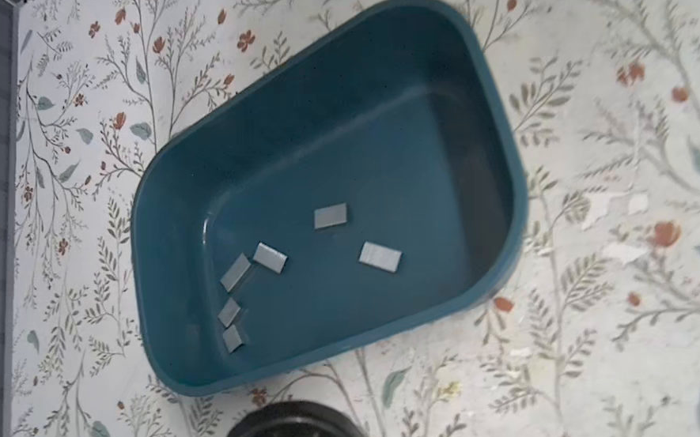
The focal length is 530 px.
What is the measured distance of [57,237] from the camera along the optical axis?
50.1 cm

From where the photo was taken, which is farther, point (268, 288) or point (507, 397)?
point (268, 288)

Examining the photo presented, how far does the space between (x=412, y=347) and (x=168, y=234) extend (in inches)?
7.53

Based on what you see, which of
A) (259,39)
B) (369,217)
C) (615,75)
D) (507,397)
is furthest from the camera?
(259,39)

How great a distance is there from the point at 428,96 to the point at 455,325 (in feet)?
0.44

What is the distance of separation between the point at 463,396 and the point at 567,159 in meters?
0.13

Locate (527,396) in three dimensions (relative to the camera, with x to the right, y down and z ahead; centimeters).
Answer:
(9.2, 8.9, 28.5)

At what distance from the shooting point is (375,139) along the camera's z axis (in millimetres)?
362

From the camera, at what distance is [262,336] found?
362 millimetres

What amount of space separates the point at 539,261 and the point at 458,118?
0.10 m

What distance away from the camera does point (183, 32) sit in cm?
48.1

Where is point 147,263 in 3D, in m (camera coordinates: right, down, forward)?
(-0.142, 0.030, 0.357)

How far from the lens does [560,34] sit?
329 mm

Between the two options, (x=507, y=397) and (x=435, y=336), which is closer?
(x=507, y=397)

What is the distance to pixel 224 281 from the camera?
384 mm

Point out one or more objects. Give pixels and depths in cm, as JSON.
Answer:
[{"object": "desk", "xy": [679, 309], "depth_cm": 26.9}, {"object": "tray", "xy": [388, 142], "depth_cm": 35.7}]

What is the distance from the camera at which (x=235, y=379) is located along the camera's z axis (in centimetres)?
28.8

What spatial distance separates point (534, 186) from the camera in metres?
0.31
